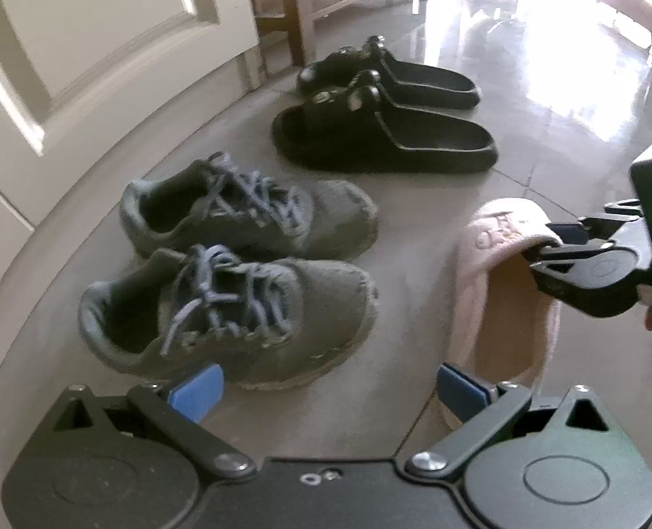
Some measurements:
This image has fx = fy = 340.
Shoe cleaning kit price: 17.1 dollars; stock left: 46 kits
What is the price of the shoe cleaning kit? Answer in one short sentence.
The shoe cleaning kit costs 17.1 dollars.
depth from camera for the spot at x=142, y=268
The spot at x=142, y=268 lies at roughly 22.5 centimetres from the camera.
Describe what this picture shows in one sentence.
Grey lace-up sneakers, black slip-on shoes and a pink slipper are on a shiny tiled floor, with black gripper parts at the bottom and right.
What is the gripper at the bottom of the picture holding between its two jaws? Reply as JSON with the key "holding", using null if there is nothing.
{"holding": null}
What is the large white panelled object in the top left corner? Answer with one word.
Door
